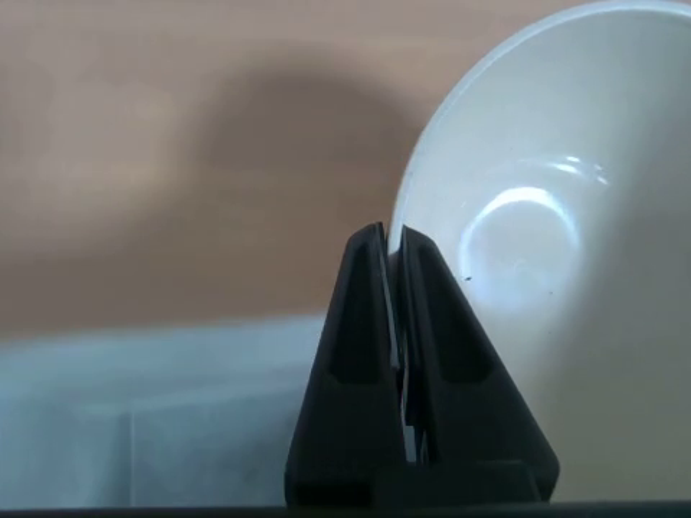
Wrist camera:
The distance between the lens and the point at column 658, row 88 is 13 centimetres.
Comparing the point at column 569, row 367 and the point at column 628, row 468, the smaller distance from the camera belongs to the point at column 628, row 468.
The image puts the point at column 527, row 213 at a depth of 16 centimetres.
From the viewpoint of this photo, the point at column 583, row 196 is 16 centimetres away.
